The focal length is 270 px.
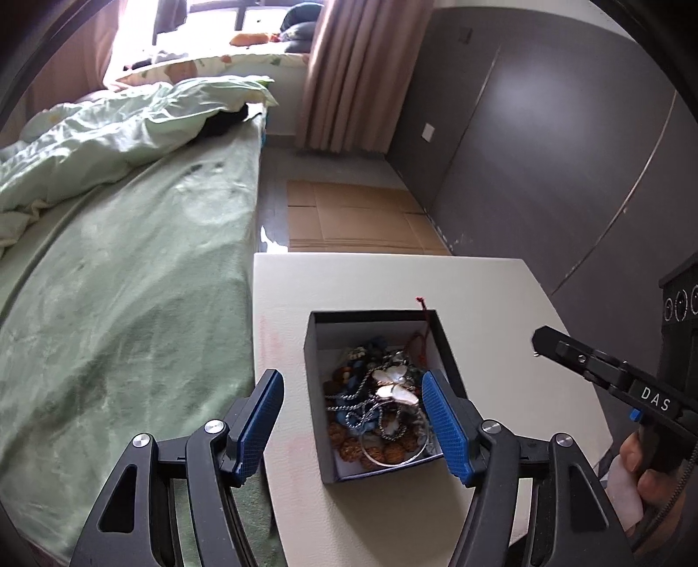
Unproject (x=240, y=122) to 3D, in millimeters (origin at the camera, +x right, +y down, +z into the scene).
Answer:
(-293, -480, 550)

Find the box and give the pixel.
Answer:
(313, 395)

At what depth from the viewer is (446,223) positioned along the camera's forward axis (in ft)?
3.657

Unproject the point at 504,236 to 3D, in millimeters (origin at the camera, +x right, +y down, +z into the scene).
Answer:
(534, -235, 810)

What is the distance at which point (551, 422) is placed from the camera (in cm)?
22.5

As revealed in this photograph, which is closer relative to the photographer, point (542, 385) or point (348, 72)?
point (542, 385)

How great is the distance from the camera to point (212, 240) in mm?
285

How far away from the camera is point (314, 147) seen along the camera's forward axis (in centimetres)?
137.3

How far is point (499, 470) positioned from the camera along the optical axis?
5.3cm

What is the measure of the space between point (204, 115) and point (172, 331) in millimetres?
512

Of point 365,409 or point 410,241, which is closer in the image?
point 365,409

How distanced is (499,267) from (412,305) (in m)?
0.196

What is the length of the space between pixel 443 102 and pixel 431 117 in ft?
0.411

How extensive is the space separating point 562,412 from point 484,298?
0.611ft

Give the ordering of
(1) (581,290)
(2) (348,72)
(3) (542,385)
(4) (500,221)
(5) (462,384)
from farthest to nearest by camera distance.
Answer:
(2) (348,72)
(4) (500,221)
(1) (581,290)
(3) (542,385)
(5) (462,384)

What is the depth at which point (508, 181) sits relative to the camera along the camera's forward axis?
746 mm

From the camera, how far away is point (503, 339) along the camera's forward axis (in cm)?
28.6

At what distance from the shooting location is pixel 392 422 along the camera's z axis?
184 millimetres
